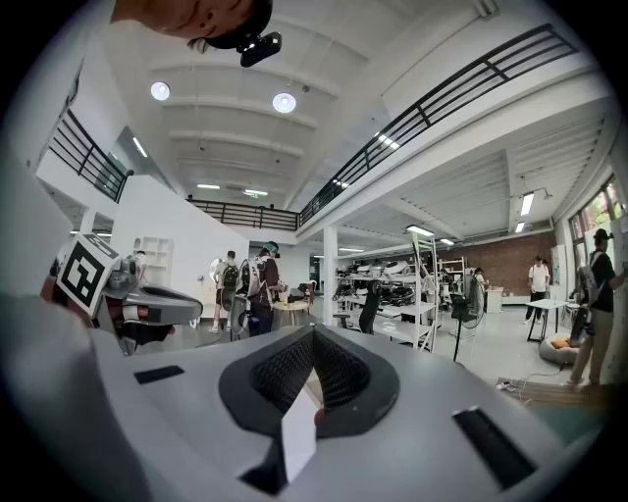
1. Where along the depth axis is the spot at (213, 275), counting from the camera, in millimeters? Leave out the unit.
3121
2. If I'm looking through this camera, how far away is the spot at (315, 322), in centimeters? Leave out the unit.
355.0
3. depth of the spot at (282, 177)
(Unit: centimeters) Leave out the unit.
677.9
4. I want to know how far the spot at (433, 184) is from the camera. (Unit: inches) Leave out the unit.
76.3
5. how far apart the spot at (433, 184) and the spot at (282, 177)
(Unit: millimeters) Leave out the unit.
6562
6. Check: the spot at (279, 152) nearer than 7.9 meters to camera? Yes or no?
yes
